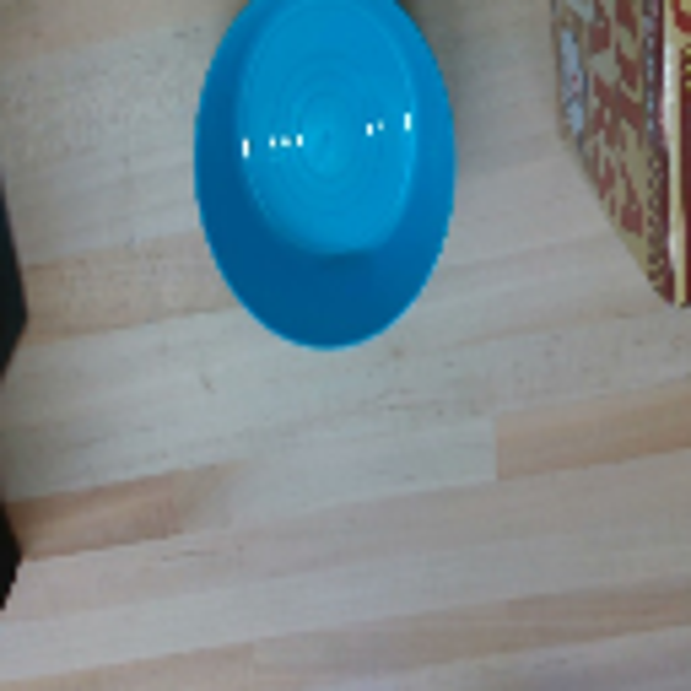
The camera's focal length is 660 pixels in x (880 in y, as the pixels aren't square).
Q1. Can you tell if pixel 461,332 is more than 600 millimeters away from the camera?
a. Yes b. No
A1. b.

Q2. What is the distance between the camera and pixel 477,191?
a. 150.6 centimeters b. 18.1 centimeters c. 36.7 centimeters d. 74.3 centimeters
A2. c.

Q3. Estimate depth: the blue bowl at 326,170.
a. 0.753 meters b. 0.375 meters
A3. b.

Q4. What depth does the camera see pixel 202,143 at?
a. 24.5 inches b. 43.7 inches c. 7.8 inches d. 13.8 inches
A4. d.

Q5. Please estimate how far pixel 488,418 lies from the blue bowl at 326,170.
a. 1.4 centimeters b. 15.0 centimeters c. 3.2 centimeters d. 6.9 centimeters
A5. b.

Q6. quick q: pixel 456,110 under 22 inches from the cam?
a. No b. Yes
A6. b.

